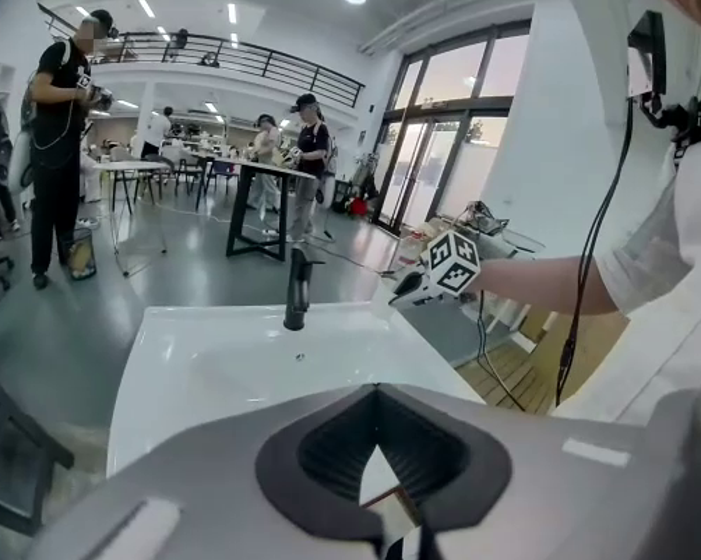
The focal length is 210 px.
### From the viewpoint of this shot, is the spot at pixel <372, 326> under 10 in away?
No

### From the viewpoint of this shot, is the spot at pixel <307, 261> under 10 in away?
No

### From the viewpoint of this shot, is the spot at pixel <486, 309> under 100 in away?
Yes

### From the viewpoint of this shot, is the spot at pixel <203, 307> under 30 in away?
Yes

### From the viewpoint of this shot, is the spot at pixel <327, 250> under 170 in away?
Yes

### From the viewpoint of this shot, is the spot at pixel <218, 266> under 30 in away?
No

